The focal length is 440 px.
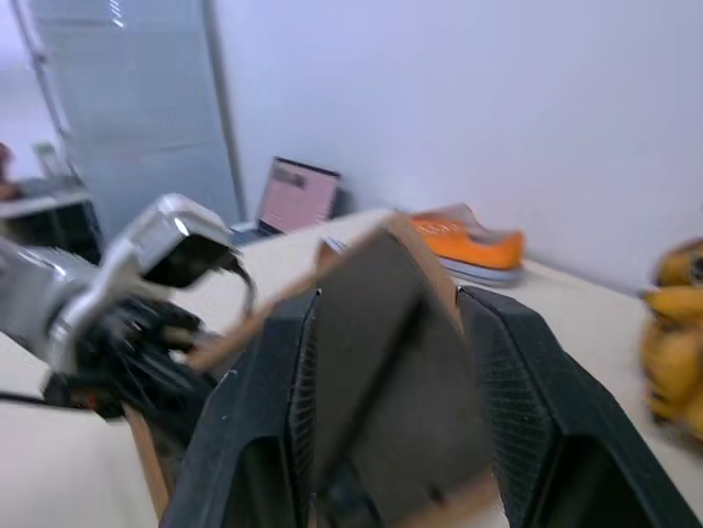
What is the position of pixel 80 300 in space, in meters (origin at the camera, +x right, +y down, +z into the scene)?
(-0.140, 0.020, 0.227)

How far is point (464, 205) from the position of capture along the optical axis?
71.8 centimetres

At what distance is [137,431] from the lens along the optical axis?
0.201m

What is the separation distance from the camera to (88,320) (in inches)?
8.88

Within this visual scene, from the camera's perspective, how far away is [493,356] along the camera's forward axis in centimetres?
7.8

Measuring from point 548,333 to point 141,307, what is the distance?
21.2 cm

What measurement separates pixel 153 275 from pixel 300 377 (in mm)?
199

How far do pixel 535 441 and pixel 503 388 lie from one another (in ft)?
0.039

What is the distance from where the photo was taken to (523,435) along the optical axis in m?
0.066

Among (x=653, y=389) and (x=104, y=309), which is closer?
(x=104, y=309)

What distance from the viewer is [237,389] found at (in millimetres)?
66

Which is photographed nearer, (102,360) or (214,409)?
(214,409)

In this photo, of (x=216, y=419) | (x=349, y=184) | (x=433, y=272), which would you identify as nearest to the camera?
(x=216, y=419)

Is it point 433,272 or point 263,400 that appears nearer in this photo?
point 263,400

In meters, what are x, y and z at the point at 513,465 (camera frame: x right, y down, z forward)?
(0.027, 0.033, 0.071)

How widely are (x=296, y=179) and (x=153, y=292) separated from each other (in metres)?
0.881

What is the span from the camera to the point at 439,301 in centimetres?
18.9

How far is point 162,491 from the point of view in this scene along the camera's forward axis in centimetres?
19.2

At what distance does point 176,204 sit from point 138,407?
10.3 cm

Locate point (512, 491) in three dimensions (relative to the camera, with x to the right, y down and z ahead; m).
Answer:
(0.028, 0.038, 0.072)

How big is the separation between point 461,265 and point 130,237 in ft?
1.463

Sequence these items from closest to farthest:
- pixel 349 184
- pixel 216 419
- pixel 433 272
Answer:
pixel 216 419 → pixel 433 272 → pixel 349 184

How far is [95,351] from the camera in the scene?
22.1 cm
